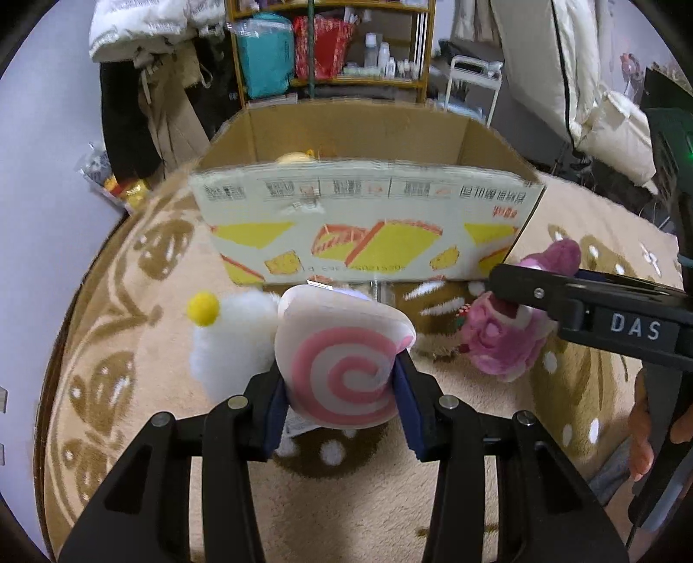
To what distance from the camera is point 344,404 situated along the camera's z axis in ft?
0.323

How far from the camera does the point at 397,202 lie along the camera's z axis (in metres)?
0.157

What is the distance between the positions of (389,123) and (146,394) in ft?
1.138

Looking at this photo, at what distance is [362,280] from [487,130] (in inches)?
7.83

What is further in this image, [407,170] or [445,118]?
[445,118]

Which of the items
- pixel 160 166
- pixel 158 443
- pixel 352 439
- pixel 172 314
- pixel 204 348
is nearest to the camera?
pixel 158 443

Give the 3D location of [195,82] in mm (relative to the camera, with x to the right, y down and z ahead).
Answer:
(-539, -732, 659)

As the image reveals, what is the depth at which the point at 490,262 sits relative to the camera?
0.211 meters

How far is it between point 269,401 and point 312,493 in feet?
0.393

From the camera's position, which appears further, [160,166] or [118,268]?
[160,166]

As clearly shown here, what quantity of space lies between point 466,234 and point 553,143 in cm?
164.5

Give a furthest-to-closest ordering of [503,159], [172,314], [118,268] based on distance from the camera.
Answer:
[118,268]
[172,314]
[503,159]

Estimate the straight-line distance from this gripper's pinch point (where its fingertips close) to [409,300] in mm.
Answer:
113

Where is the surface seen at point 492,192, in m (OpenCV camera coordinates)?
(0.099, -0.060, 0.150)

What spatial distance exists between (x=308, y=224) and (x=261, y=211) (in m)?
0.032

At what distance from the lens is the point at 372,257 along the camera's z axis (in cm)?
20.0

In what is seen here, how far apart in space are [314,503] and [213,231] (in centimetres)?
20.0

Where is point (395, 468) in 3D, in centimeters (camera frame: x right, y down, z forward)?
(3.6, 12.8, 14.9)

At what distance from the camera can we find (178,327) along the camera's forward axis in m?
0.206

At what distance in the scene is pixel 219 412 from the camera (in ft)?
0.225

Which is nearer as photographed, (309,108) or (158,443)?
(158,443)

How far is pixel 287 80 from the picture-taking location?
735 mm

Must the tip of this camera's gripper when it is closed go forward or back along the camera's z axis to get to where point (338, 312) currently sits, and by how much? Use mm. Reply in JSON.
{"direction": "back", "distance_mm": 33}

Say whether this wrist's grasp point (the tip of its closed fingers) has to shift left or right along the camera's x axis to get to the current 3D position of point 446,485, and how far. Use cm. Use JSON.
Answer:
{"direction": "right", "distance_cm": 2.4}

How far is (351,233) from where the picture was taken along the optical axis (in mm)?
178

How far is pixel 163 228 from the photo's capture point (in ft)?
0.965

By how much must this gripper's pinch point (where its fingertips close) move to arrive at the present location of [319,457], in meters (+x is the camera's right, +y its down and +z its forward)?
(-0.015, 0.084, 0.024)
